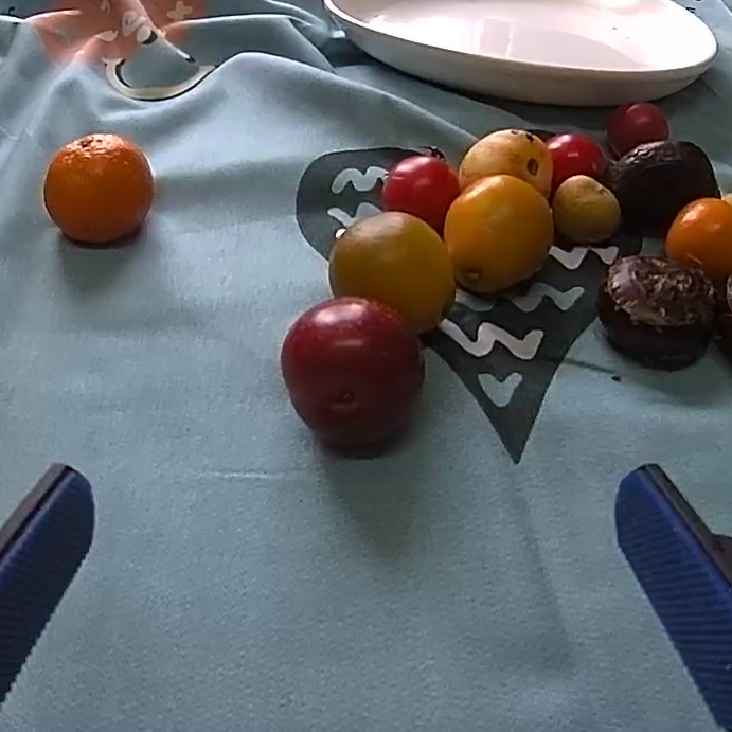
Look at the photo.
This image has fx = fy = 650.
Q: Is the dark red plum seen at <352, 373>'s width bigger than 2 cm?
[A] No
[B] Yes
A: [B] Yes
Q: Estimate how far from the lens the blue tablecloth seen at <162, 671> is.
[A] 27.9 cm
[B] 12.6 cm
[C] 41.5 cm
[D] 18.8 cm
A: [B] 12.6 cm
Q: Please compare the dark red plum seen at <352, 373> and the yellow-green fruit seen at <391, 269> and say which is nearer to the camera.
[A] the dark red plum
[B] the yellow-green fruit
A: [A] the dark red plum
